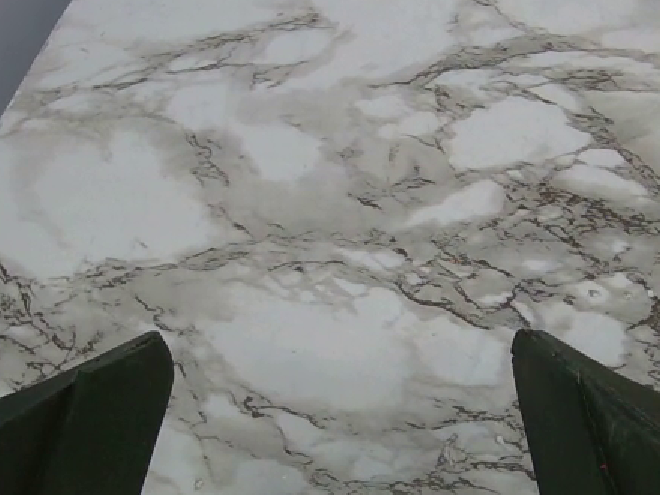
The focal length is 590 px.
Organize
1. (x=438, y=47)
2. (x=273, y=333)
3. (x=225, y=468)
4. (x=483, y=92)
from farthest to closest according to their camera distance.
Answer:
(x=438, y=47) > (x=483, y=92) > (x=273, y=333) > (x=225, y=468)

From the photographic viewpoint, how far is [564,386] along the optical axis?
0.359ft

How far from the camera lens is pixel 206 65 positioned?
31.6 centimetres

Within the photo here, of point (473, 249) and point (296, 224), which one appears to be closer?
point (473, 249)

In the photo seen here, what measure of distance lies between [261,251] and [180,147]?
7.8 cm

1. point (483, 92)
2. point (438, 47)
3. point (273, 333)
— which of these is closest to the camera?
point (273, 333)

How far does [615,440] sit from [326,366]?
13.0 cm

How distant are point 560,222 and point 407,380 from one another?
3.36 inches

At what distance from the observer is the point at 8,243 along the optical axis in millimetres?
274

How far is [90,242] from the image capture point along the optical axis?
264 millimetres

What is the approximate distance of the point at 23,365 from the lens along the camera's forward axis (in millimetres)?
235

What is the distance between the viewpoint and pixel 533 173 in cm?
23.5

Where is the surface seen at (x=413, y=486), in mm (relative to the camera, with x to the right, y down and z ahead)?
(26, 75, 179)

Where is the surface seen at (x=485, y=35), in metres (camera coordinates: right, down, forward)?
(0.076, -0.104, 0.286)

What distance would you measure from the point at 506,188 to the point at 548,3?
12.0cm

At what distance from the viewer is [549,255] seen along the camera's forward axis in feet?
0.699

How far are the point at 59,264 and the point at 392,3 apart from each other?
0.688 ft

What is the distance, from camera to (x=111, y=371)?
11.6 cm

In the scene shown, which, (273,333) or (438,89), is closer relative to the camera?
(273,333)

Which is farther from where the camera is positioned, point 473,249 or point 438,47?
point 438,47

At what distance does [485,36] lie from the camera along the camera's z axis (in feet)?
0.938

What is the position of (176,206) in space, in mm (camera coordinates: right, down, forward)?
(-67, -18, 265)

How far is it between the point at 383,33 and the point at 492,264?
148 millimetres
